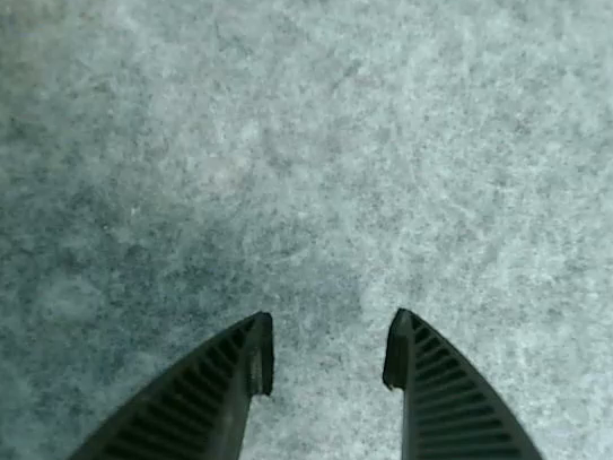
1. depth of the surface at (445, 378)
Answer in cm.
9.9 cm.
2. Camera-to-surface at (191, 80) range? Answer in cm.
13.9 cm.
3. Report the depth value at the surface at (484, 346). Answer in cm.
14.4 cm.
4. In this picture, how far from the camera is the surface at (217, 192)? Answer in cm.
13.7 cm.
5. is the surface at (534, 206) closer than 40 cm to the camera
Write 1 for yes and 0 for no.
1
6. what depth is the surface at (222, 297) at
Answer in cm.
13.5 cm.
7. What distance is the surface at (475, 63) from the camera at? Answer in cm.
15.3 cm.
